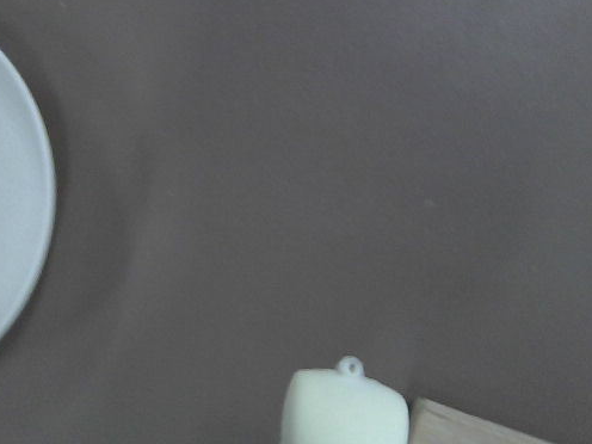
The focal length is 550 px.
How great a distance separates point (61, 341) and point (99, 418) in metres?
0.044

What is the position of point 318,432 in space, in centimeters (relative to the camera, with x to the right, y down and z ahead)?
(0.6, 5.3, 14.0)

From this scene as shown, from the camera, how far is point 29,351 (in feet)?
0.957

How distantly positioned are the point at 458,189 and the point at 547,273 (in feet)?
0.199

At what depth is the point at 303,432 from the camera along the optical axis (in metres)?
0.142

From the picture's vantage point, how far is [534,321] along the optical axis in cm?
27.9

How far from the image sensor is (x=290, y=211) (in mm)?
285

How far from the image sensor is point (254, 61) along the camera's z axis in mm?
285

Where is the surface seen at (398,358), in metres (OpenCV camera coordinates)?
(0.052, 0.069, 0.282)

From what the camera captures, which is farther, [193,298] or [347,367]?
[193,298]

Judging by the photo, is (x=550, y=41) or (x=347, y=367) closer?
(x=347, y=367)

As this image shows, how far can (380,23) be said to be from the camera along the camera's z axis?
282 mm

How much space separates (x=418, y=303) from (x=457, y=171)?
7.0 cm

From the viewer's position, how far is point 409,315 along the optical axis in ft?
0.925

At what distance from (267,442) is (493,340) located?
12.5cm

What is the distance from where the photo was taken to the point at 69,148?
0.290 meters

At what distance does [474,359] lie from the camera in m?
0.280

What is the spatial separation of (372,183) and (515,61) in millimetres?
95

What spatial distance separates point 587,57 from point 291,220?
17.1cm

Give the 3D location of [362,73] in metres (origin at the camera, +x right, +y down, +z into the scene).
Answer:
(0.034, -0.077, 0.283)
